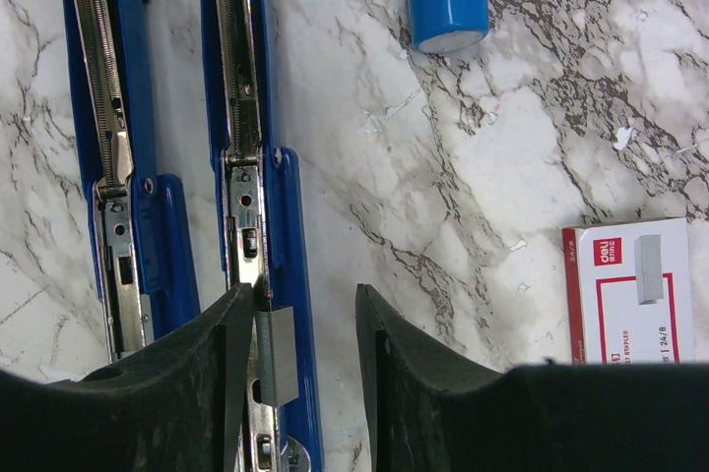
### Tool tip moves 2 in along its heading. Still short of the blue-capped cylinder located at (448, 22) afterwards?
yes

### Is the blue-capped cylinder located at (448, 22) left or right of the robot hand?
right

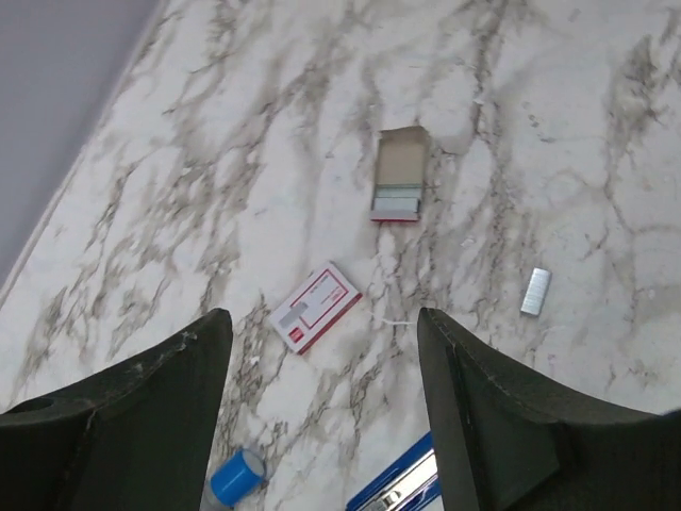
### Tool tip moves 3 in along its heading. Still short of the small white box located at (324, 297) afterwards?
yes

### Is the blue cap located at (239, 474) left or right of the robot hand?
left

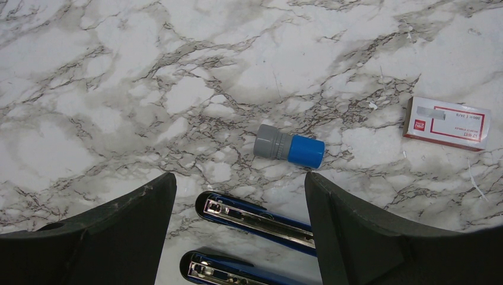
### Tool tip moves 2.3 in along its heading. Still short of the small white box located at (448, 124) afterwards?
yes

### Is the blue cap located at (306, 152) left or right of the robot hand?
right

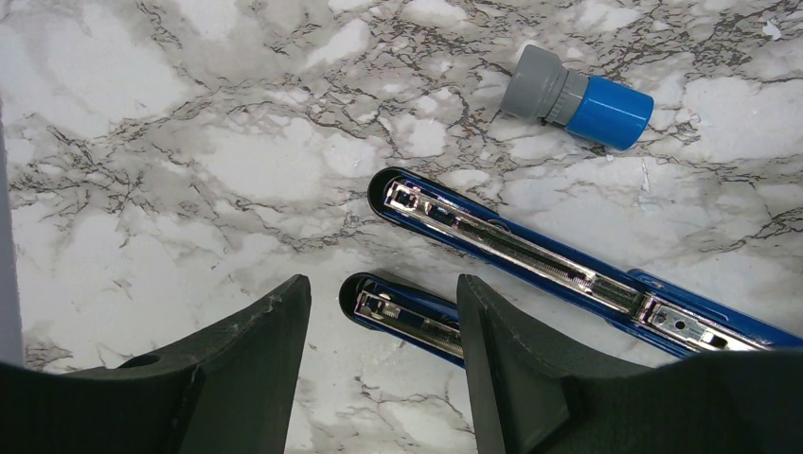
### Tool tip moves 2 in along its heading. Still short of the blue-capped cylinder located at (600, 109) afterwards?
yes

### Is the blue-capped cylinder located at (600, 109) left or right of the robot hand?
right

